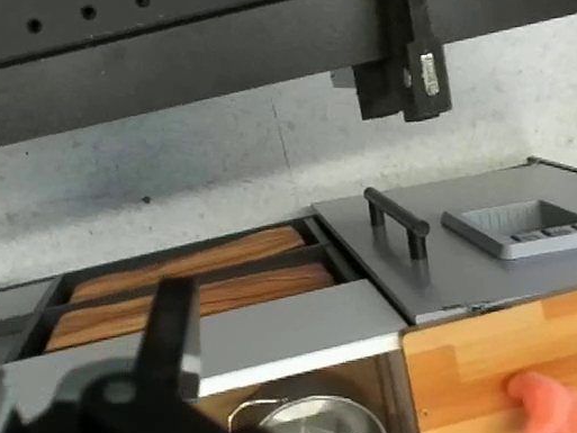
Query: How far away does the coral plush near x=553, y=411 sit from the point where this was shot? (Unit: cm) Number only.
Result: 57
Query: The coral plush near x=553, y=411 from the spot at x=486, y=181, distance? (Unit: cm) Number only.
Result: 57
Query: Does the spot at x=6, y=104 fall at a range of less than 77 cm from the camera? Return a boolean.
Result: true
